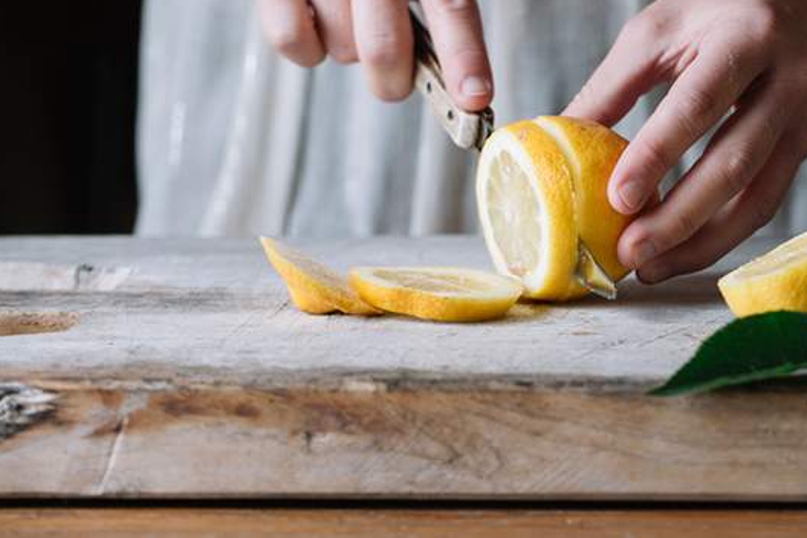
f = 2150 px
From the look of it, the knife @ x=477, y=135 is 35.3 inches from the camera.
